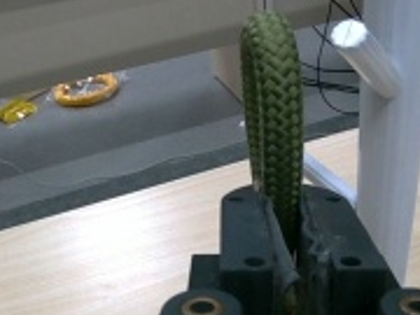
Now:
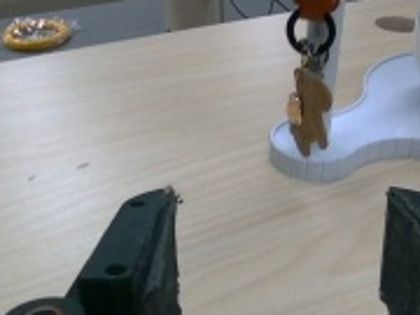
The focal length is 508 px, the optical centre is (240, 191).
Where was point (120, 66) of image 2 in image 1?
[137, 236]
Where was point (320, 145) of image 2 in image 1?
out of view
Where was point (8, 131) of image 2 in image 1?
out of view
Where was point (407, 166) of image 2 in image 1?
out of view
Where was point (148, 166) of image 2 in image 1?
out of view
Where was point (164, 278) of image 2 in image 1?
on the gripper
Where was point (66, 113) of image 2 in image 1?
out of view
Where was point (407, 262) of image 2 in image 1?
on the gripper
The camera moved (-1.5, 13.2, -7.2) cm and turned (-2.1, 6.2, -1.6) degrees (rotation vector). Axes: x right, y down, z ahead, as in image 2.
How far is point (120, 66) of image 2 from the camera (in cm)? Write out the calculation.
In image 1: (137, 236)
Lens distortion: small
Without the rotation = (137, 236) rotated by (2.1, -6.2, 1.6) degrees = (78, 215)
Parallax in y = 215 - 66 = 149 px
Pixels from centre = 215 - 191 = 24 px
Depth = (focal length * move down - pixels from centre * move ahead) / parallax = (508 * 13.2 - 24 * (-7.2)) / 149 = (6705.6 - (-172.8)) / 149 = 6878.4 / 149 = 46.2 cm
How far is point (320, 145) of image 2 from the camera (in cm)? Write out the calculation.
In image 1: out of view, so can't triangulate
Estimated depth: about 31.5 cm
